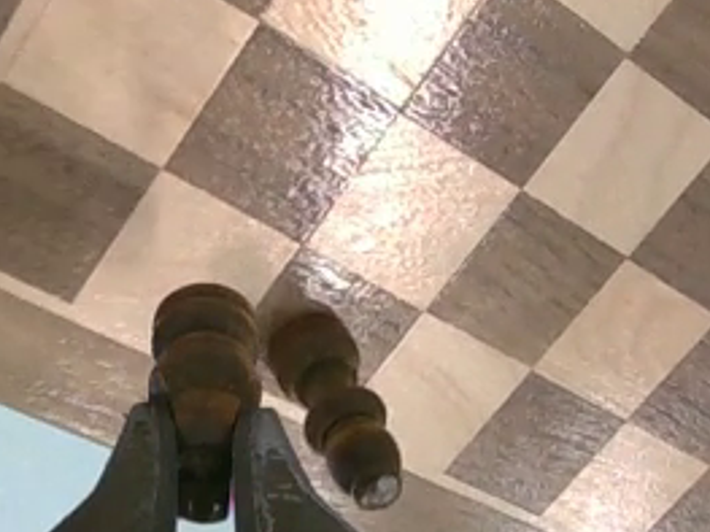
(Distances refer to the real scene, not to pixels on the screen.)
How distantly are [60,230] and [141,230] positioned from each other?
1.4 centimetres

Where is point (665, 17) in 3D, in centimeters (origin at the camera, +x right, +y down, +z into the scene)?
(5.3, -4.3, 19.1)

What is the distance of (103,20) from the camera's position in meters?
0.16

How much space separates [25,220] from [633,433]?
5.56 inches

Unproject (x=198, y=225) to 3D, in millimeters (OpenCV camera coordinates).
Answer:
(-27, -7, 182)

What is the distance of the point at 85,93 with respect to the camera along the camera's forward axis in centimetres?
16.5

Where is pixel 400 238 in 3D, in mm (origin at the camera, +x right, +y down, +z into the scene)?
(8, -5, 196)

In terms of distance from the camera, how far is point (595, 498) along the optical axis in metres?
0.25

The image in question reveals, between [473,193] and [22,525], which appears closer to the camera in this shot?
[473,193]

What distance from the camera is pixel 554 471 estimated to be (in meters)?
0.24

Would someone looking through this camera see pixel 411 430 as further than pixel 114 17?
Yes

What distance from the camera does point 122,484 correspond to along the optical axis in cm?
10.9

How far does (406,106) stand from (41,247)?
0.07 metres

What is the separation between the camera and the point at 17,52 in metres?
0.16

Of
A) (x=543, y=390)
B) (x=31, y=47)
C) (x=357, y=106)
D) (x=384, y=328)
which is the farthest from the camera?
(x=543, y=390)

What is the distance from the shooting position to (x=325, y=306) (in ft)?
0.65

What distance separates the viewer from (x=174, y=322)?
0.16m

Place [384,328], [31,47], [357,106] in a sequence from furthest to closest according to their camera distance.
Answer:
[384,328] → [357,106] → [31,47]

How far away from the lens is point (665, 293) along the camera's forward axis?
22.3 centimetres

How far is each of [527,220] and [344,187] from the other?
0.04 metres

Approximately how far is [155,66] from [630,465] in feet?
0.47

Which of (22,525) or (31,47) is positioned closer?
(31,47)

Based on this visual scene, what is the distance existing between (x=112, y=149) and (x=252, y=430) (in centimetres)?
6.3
